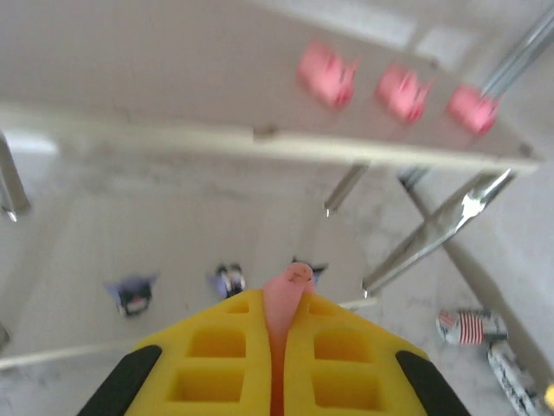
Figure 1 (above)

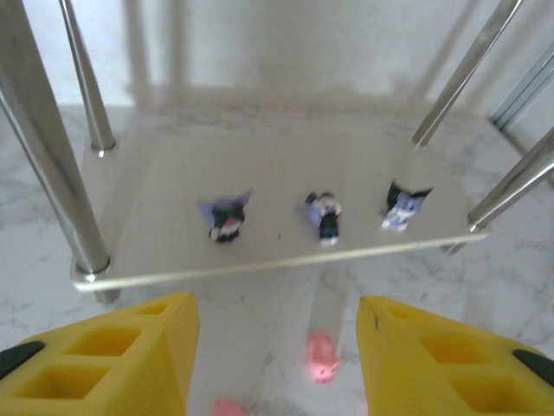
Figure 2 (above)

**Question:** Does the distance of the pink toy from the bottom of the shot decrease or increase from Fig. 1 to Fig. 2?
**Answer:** decrease

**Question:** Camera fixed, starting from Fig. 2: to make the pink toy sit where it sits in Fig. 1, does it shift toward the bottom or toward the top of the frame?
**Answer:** toward the top

